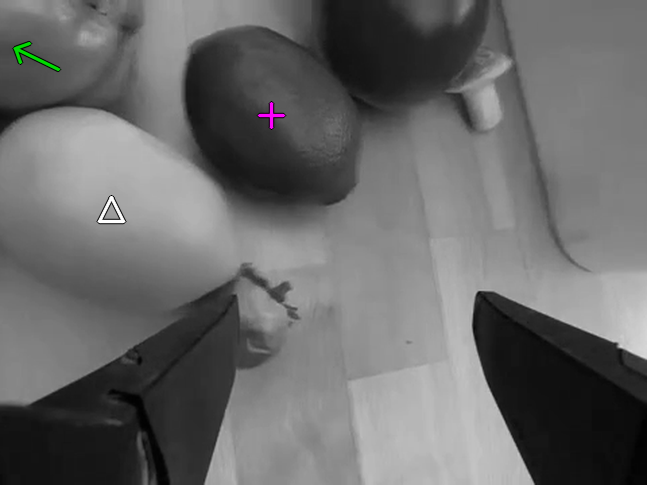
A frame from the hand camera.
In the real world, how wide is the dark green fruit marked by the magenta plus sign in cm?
About 6.1 centimeters.
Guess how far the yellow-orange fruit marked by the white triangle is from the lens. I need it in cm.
About 11.8 centimeters.
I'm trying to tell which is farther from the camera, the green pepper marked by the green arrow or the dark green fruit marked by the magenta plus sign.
The dark green fruit.
